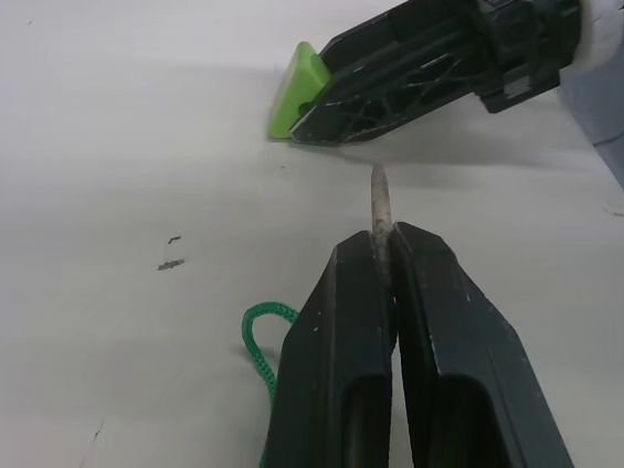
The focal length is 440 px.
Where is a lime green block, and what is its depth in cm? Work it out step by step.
Position in the image: (306, 76)
Edge pixels: (280, 139), (316, 54)
Apparent size = √((316 − 280)² + (139 − 54)²) = 92 px
Real size ≈ 3.6 cm
Distance from the camera = focal length × real size ÷ apparent size = 440 × 3.6 ÷ 92 = 17.2 cm
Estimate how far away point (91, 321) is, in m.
0.11
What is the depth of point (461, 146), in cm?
18.5
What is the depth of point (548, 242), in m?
0.15
